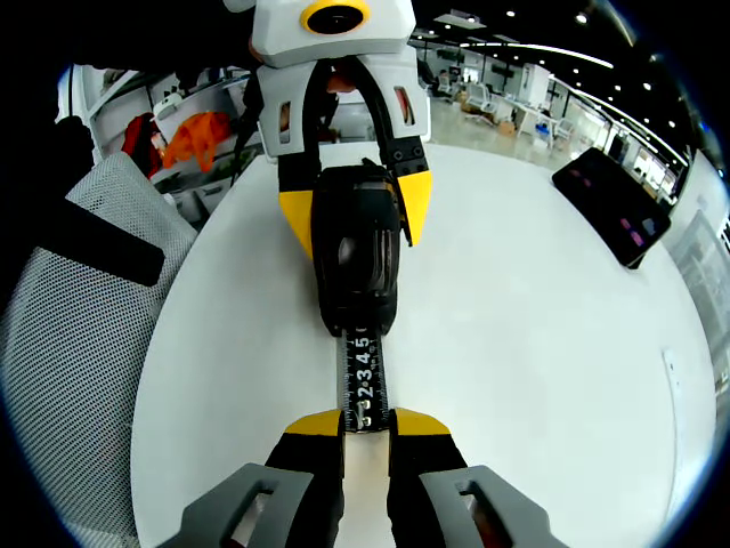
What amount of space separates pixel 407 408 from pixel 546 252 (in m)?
0.22

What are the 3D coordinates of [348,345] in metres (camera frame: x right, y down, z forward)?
(-0.012, 0.032, 0.138)

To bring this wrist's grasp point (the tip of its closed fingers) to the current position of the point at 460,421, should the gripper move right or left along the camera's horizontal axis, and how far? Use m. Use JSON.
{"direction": "right", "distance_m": 0.051}

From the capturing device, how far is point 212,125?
650 millimetres

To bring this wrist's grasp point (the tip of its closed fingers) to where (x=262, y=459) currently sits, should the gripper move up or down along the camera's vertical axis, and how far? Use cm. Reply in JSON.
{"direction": "down", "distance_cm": 4.0}

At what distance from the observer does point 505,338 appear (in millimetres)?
155

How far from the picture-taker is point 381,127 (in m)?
0.12

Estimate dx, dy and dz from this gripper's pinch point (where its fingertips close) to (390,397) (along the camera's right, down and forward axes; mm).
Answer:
(9, 3, 9)

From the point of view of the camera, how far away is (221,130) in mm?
714

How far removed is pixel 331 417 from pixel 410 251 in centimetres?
15.1

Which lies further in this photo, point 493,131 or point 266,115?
point 493,131

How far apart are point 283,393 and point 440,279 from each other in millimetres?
143

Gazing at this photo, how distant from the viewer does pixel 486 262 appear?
19.8 cm

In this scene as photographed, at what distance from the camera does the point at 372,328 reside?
0.479ft

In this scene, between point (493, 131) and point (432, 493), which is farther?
point (493, 131)

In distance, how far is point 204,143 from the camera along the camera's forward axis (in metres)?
0.65

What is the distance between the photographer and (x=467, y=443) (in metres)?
0.12

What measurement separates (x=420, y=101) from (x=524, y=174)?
0.35 metres

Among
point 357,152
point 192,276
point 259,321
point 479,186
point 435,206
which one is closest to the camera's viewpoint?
point 259,321

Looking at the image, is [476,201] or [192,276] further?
[476,201]

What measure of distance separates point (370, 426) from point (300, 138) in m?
0.16

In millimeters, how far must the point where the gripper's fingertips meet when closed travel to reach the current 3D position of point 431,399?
35

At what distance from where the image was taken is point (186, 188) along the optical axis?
109.5 cm

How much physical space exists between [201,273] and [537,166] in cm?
61.6

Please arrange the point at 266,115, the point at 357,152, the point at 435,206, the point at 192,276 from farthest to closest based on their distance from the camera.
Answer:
the point at 357,152 → the point at 435,206 → the point at 192,276 → the point at 266,115

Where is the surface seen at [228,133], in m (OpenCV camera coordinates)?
(-0.611, -0.689, 0.761)

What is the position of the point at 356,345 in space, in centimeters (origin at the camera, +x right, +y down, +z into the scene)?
(-0.7, 3.2, 13.8)
